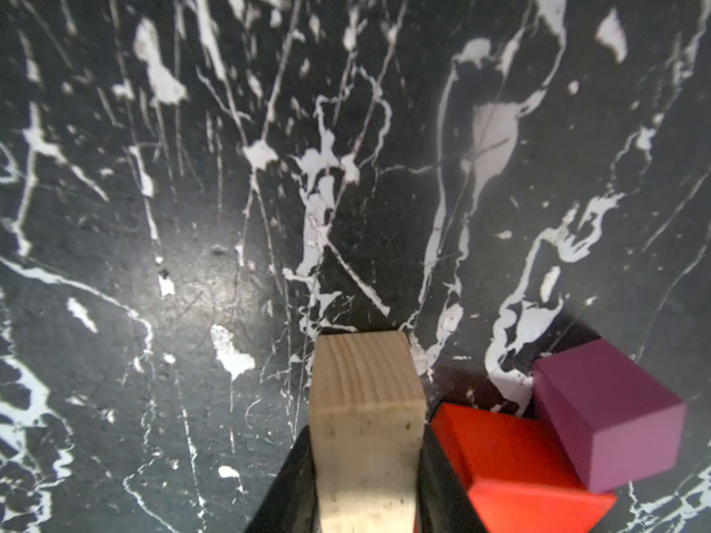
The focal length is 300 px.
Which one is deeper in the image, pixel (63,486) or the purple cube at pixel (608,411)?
That would be pixel (63,486).

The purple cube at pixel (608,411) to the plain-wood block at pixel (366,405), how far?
Estimated: 7.5 centimeters.

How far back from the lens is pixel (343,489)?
Pixel (343,489) sits about 7.4 centimeters away.

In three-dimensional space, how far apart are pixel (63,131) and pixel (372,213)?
It's about 7.4 centimeters.

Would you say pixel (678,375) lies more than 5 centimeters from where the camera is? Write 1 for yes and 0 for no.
1

